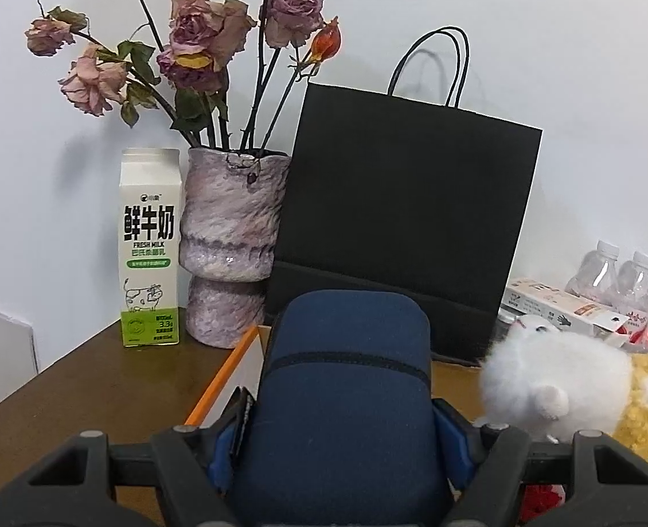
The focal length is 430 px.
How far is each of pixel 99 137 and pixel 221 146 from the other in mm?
316

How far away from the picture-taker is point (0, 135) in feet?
2.169

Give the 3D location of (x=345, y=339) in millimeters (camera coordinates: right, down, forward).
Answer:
(7, 26, 144)

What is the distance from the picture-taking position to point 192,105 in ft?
1.472

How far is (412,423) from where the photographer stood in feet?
0.378

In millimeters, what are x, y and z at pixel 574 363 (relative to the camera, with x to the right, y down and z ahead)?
(101, 38, 147)

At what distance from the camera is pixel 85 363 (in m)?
0.427

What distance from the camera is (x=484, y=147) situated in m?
0.398

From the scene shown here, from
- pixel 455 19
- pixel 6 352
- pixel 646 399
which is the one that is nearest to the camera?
pixel 646 399

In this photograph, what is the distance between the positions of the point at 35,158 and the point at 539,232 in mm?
850

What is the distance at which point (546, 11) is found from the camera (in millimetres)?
436

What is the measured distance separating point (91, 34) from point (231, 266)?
0.501 m

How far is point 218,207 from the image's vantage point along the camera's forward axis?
1.508 ft

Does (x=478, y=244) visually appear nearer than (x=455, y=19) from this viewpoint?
Yes

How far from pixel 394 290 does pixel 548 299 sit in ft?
0.587

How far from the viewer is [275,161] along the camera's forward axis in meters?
0.465

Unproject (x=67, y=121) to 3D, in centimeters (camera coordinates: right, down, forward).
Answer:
(-44.5, -25.6, 62.0)

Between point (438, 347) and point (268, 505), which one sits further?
point (438, 347)

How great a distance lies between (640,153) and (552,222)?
16.9 centimetres

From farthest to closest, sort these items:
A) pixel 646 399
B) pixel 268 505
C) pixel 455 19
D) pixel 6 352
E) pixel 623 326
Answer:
pixel 6 352
pixel 455 19
pixel 623 326
pixel 646 399
pixel 268 505

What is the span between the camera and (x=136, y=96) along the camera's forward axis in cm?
41.7

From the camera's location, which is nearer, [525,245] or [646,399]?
[646,399]

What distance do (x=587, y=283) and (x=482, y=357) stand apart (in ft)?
0.649
